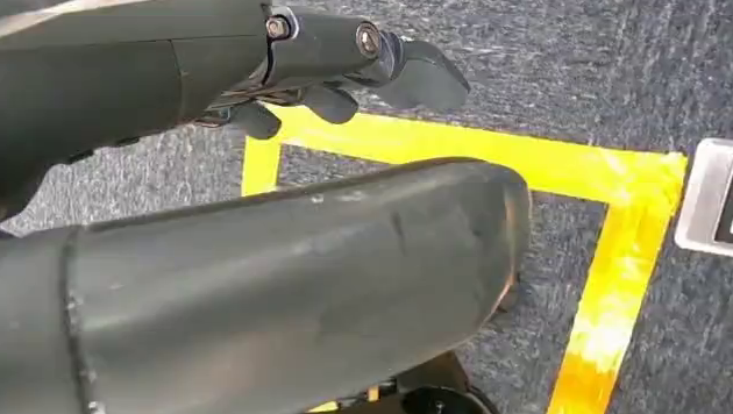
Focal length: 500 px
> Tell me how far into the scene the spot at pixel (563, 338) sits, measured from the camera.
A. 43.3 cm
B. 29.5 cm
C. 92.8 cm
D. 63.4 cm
D.
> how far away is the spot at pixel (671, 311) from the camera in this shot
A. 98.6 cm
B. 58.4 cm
B.
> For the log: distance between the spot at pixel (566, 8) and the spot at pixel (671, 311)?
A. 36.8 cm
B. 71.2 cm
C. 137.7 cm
A.
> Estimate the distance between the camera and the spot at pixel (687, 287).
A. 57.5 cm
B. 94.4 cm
A.
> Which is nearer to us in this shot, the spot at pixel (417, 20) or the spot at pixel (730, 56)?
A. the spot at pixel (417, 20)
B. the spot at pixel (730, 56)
B.
